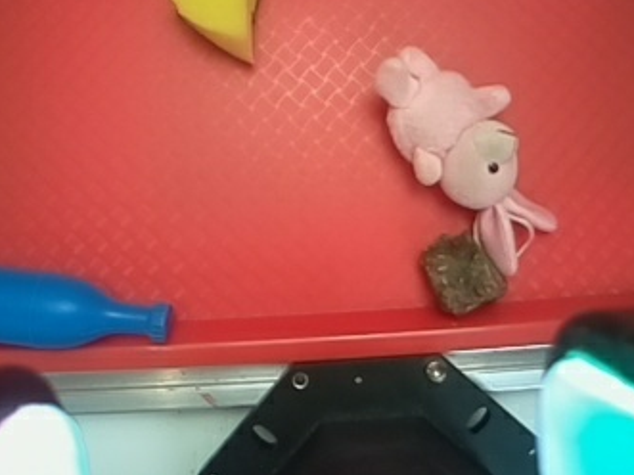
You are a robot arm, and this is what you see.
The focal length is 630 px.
> Depth estimate for the pink plush animal @ (452,136), please.
Around 28.4 cm
> For this image, determine the depth of the surface at (566,77).
Around 30.8 cm
> The pink plush animal @ (452,136) and the red tray @ (313,290): distance?
Around 9.7 cm
> What distance is the blue bottle @ (41,307) from the camera at?
Around 28.1 cm
